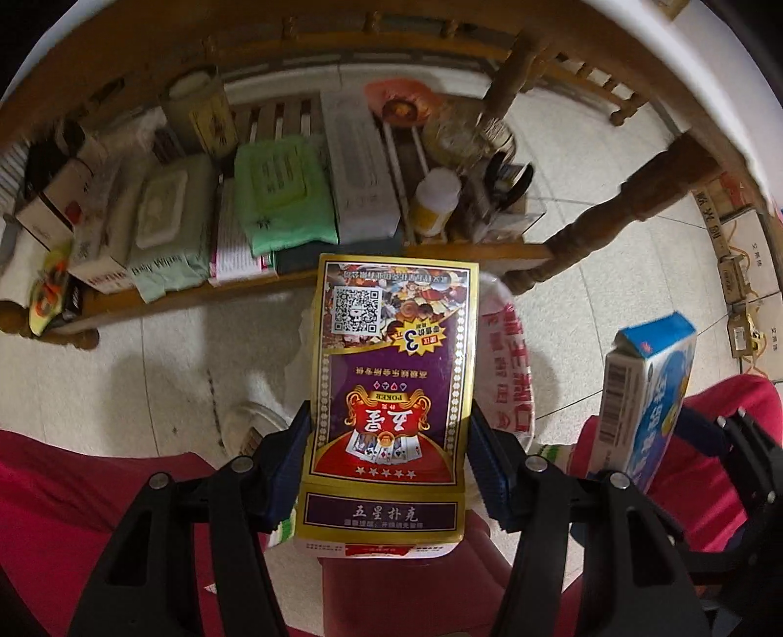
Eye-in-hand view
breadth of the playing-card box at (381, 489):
0.057 m
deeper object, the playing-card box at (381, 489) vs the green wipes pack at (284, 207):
The green wipes pack
